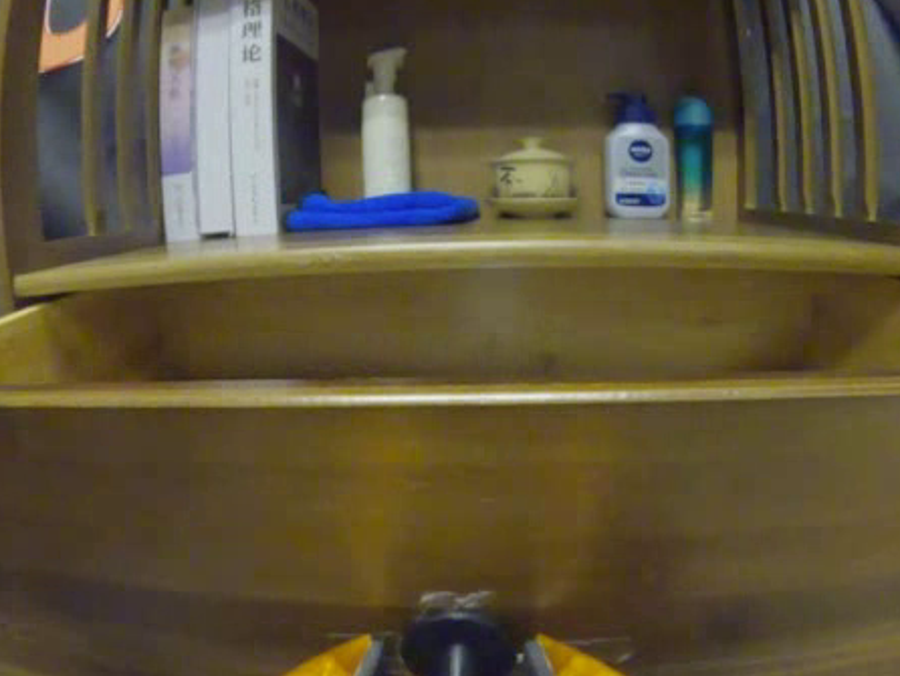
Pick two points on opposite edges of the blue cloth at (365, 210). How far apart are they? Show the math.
Real size ≈ 15.2 cm
Endpoints: (286, 214), (478, 205)
Size in the image = sqrt((478 - 286)^2 + (214 - 205)^2) = 192 px
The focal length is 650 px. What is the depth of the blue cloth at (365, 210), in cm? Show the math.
Distance from the camera = focal length * real size / size in the image = 650 * 15.2 / 192 = 51.5 cm
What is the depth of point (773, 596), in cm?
14.0
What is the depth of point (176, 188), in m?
0.468
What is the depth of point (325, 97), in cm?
57.6
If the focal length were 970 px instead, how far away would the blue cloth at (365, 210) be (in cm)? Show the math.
Distance from the camera = focal length * real size / size in the image = 970 * 15.2 / 192 = 76.8 cm
